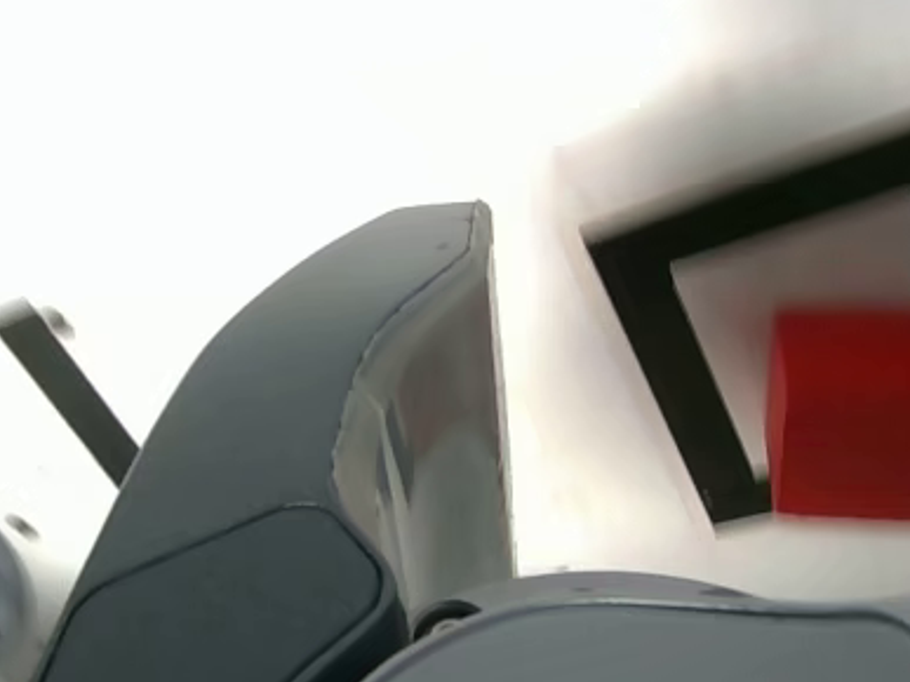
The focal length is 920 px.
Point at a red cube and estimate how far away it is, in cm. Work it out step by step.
Location: (868, 391)
Edge pixels: (864, 516), (873, 311)
Size in the image = √((873 − 864)² + (516 − 311)²) = 205 px
Physical size ≈ 5.1 cm
Distance from the camera = focal length × physical size ÷ size in the image = 920 × 5.1 ÷ 205 = 22.9 cm
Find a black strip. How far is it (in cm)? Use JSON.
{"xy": [15, 321], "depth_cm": 29.4}
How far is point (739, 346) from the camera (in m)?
0.250
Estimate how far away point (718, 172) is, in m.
0.228
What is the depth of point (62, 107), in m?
0.254
